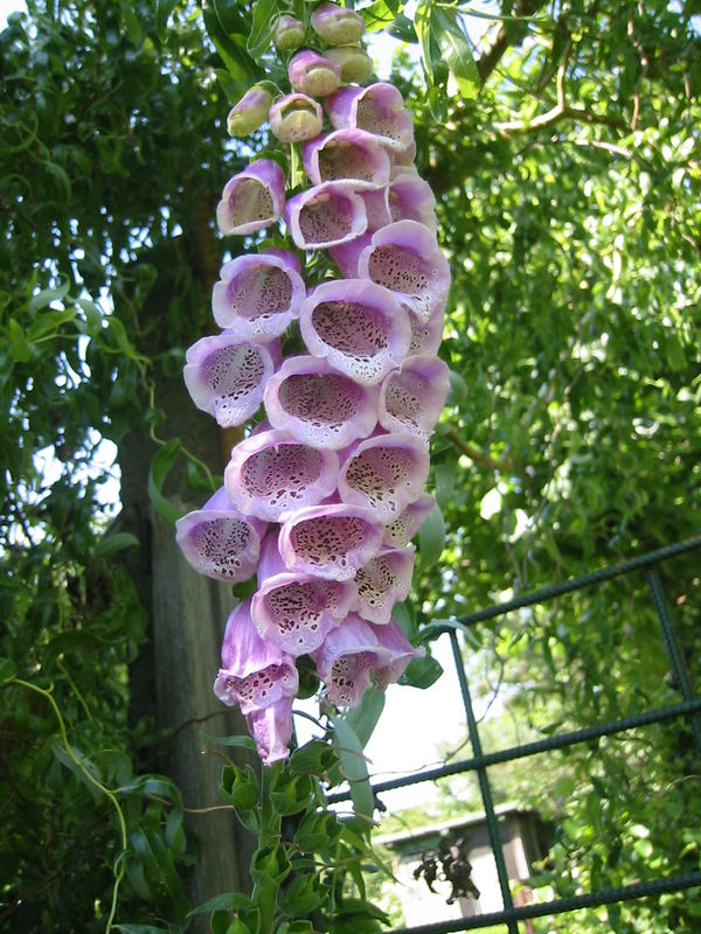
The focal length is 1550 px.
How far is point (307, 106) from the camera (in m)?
0.610
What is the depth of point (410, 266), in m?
0.603
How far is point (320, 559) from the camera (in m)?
0.558
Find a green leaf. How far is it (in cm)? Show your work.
Position in the image: (354, 766)
Edge pixels: (339, 717), (370, 819)
Apparent size = √((370 - 339)² + (819 - 717)²) = 107 px
Actual size ≈ 4.3 cm
Distance from the camera = focal length · actual size / apparent size = 1550 · 4.3 / 107 = 62.3 cm
